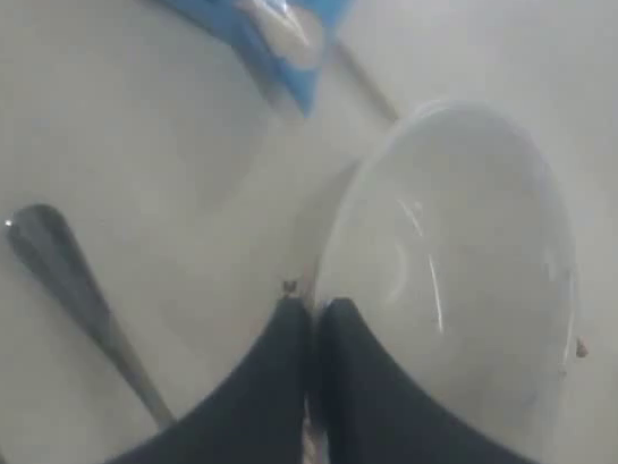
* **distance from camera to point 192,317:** 20.7 cm
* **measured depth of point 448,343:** 18.9 cm
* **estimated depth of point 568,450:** 29.3 cm
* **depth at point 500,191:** 19.0 cm
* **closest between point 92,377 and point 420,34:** point 92,377
